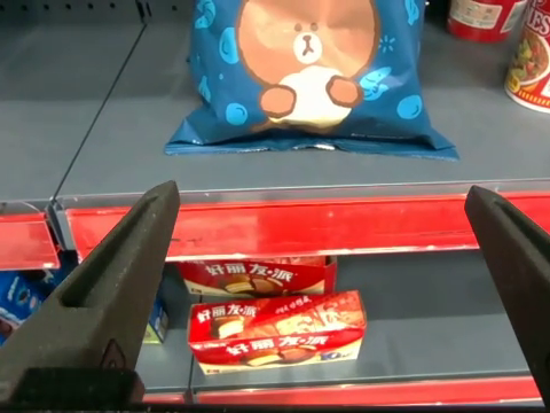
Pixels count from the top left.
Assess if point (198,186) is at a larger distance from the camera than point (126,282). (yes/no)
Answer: Yes
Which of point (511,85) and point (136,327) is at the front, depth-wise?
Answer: point (136,327)
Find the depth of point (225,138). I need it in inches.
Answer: 10.5
